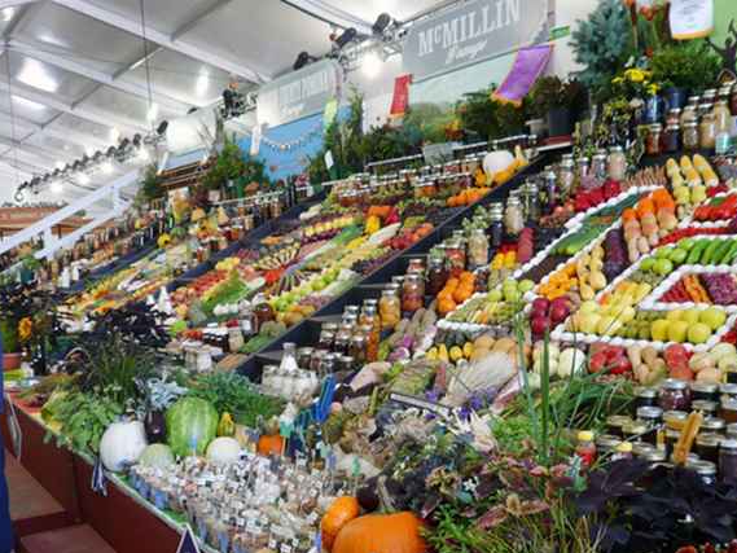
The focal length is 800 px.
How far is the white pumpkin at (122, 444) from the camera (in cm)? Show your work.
Edges: (122, 418), (122, 470)
True span ~ 23.1 cm
Apparent span = 470 - 418 = 52 px
Distance from the camera = focal length * true span / apparent span = 800 * 23.1 / 52 = 355.4 cm
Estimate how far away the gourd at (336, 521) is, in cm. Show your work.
Edges: (357, 500), (322, 543)
True span ~ 15.5 cm
Apparent span = sqrt((357 - 322)**2 + (543 - 500)**2) = 55 px
Distance from the camera = focal length * true span / apparent span = 800 * 15.5 / 55 = 225.5 cm
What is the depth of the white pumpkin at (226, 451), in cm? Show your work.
Edges: (206, 449), (242, 449)
True span ~ 15.4 cm
Apparent span = 242 - 206 = 36 px
Distance from the camera = focal length * true span / apparent span = 800 * 15.4 / 36 = 342.2 cm
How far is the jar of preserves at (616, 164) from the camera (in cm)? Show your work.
Edges: (616, 146), (618, 181)
True span ~ 23.9 cm
Apparent span = sqrt((618 - 616)**2 + (181 - 146)**2) = 35 px
Distance from the camera = focal length * true span / apparent span = 800 * 23.9 / 35 = 546.3 cm
